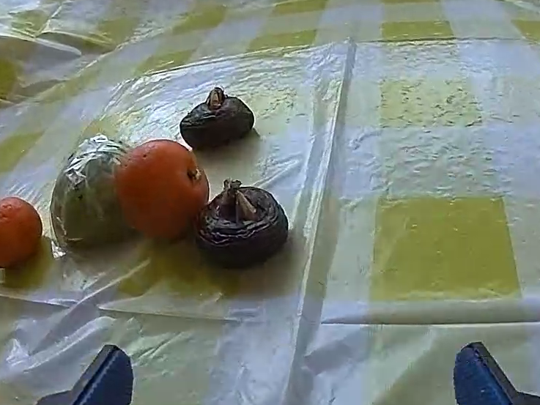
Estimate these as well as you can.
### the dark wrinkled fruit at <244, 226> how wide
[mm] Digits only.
34

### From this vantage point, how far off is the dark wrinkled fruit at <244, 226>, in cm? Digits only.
17.6

